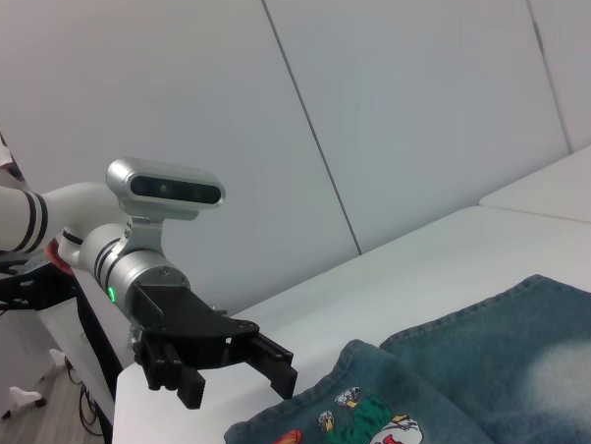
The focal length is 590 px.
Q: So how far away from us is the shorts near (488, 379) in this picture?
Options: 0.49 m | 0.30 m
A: 0.49 m
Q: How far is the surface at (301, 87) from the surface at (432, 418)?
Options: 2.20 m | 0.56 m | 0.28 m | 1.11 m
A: 0.56 m
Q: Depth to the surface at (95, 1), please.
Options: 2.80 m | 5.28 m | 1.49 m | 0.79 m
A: 0.79 m
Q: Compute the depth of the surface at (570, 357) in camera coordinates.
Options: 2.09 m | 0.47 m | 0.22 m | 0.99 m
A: 0.47 m
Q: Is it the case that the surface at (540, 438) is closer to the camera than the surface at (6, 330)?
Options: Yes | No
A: Yes
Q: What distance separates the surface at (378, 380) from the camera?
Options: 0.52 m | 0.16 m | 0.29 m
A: 0.52 m
